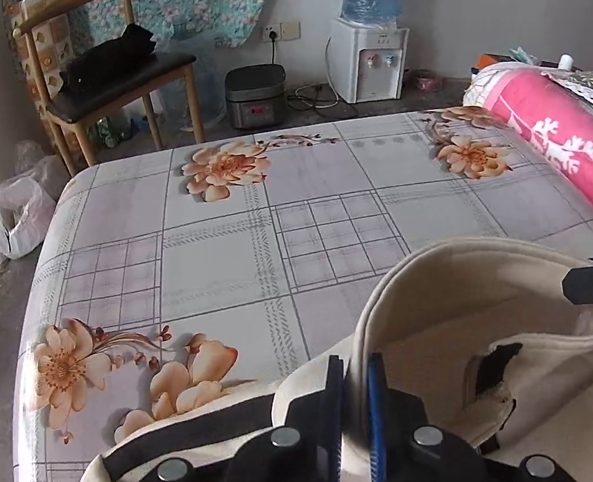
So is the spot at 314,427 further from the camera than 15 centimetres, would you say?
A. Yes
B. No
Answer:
B
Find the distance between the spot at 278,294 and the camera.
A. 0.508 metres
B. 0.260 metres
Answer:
B
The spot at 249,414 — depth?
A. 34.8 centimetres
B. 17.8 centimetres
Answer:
B
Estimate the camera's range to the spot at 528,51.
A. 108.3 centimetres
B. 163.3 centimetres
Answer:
B
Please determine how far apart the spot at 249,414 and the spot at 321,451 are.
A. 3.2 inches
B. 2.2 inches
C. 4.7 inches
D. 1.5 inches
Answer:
C
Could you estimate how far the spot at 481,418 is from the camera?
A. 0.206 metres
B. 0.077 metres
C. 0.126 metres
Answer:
C
